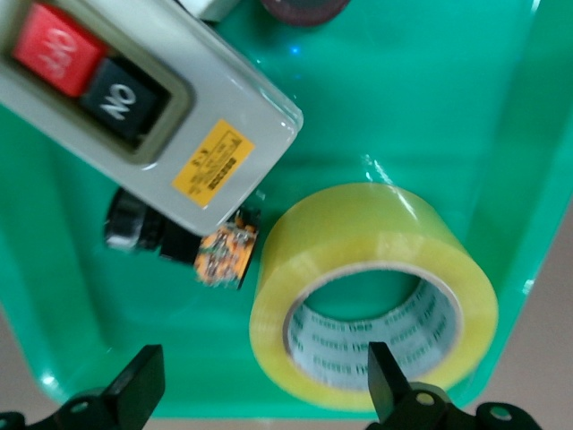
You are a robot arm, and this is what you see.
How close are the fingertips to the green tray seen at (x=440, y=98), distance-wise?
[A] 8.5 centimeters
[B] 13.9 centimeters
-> [B]
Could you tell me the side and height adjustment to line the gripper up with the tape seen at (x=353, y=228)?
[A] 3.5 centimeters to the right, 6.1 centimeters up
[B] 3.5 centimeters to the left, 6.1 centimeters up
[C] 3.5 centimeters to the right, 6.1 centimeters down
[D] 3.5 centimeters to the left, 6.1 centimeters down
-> [A]
